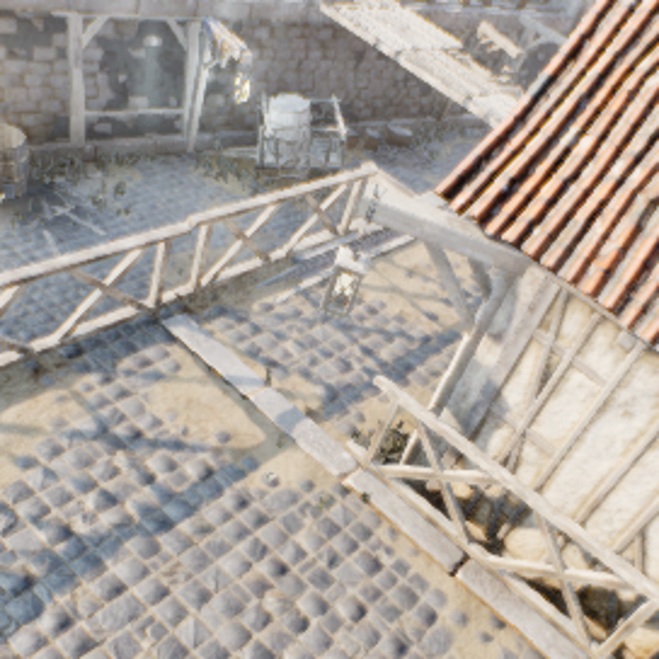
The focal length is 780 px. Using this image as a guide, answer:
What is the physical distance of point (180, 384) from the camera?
27.2ft

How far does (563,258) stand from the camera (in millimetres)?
6207

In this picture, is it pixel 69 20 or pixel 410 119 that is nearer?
pixel 69 20

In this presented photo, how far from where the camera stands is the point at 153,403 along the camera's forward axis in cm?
797

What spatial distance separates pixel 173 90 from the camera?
18397mm

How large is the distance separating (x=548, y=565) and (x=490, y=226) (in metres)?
3.13

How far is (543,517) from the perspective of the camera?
6759 millimetres

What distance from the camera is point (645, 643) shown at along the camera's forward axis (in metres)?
6.85

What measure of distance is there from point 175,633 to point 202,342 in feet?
11.9

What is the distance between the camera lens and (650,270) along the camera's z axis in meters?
6.06

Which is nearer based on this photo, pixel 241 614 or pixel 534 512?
pixel 241 614

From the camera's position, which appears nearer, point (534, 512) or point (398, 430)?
point (534, 512)

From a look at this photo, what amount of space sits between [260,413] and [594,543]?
366 centimetres

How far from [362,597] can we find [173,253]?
10485 millimetres

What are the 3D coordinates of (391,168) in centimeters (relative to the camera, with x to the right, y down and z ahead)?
(172, -426, 2206)

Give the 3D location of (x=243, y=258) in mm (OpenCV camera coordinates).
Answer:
(-1781, -1380, 16538)

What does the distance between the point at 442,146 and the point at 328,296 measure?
60.9 feet

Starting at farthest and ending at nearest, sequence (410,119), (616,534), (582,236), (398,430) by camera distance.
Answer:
1. (410,119)
2. (398,430)
3. (616,534)
4. (582,236)

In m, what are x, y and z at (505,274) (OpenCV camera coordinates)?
(1.48, -0.42, 6.61)

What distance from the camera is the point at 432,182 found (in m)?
22.1

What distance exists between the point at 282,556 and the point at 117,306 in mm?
8332

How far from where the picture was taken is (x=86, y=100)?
1713 centimetres

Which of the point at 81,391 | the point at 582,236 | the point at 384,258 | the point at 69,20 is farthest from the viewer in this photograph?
the point at 69,20
